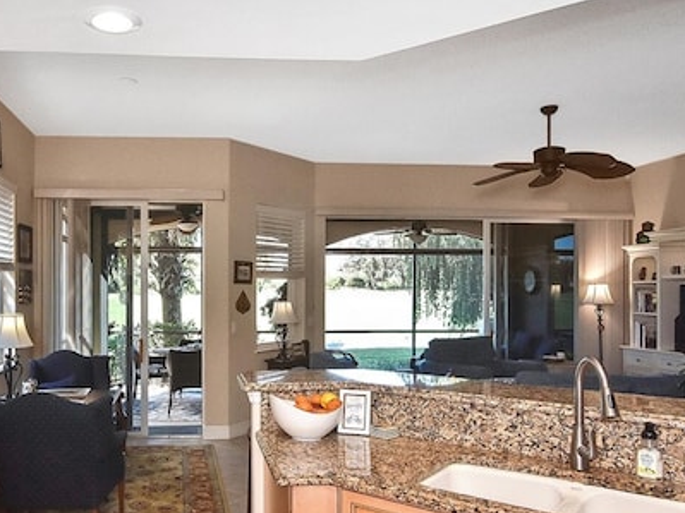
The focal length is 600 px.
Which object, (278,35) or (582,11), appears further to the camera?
(582,11)

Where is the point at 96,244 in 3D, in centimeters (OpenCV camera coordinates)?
(-268, -13, 631)

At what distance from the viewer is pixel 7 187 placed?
4.50 m

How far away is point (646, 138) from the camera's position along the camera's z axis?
631 centimetres

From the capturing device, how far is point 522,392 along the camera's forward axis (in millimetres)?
2310

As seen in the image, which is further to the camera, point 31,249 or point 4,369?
point 31,249

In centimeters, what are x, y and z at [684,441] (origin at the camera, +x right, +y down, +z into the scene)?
(97, 53, 186)

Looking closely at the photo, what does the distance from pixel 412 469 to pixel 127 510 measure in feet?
8.33

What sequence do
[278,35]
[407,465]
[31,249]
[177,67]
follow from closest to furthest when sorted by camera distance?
[407,465] < [278,35] < [177,67] < [31,249]

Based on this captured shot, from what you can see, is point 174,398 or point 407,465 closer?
point 407,465

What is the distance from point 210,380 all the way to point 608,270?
5101 mm

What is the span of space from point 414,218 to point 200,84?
144 inches

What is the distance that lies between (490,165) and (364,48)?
5057 millimetres

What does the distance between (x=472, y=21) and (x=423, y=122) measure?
3175 mm

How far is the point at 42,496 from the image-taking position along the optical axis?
2932 millimetres

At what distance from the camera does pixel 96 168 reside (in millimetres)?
5509

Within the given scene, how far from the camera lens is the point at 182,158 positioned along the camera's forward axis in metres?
5.66

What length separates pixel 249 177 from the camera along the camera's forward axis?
5.98m

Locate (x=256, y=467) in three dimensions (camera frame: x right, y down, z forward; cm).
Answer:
(-36, 87, 243)

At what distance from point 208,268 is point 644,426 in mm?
4377

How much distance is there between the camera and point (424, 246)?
878 cm

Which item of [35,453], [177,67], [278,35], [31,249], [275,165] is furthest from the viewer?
[275,165]

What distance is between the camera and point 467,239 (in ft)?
29.1
